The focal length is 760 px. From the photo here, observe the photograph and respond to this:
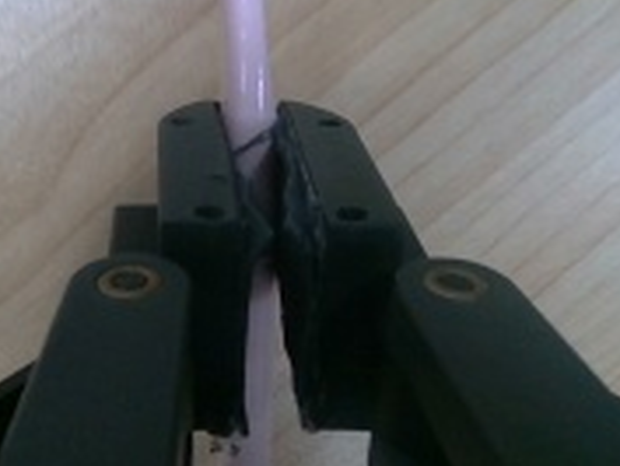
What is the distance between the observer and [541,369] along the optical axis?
6.9 centimetres

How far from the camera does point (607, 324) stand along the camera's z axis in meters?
0.151

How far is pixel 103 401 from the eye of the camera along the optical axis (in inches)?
2.39

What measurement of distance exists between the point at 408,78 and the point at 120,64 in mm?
48

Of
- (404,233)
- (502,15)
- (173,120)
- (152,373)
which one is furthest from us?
(502,15)

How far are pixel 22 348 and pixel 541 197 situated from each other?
0.095 metres

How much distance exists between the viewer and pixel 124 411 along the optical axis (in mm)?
60

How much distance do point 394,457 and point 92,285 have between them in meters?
0.036

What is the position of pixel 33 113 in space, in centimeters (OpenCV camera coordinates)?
(-4.5, -1.9, 11.8)

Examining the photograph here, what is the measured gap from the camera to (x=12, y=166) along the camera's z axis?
119 mm

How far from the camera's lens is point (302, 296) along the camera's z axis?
88 millimetres

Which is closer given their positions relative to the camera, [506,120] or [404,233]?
[404,233]

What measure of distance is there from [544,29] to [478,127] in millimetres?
20

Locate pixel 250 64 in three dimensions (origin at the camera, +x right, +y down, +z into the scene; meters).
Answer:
(-0.008, -0.023, 0.102)

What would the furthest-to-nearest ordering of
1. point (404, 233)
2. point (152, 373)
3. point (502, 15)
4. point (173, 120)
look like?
point (502, 15) → point (173, 120) → point (404, 233) → point (152, 373)

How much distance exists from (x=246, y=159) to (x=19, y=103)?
42mm

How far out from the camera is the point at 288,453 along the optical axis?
0.462 ft

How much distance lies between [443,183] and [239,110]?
0.047m

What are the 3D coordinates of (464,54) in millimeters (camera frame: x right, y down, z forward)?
(26, -30, 132)

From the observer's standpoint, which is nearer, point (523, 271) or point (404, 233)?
point (404, 233)

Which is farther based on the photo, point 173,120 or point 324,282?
point 173,120

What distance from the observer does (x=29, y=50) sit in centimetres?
11.5

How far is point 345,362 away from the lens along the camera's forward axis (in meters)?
0.086
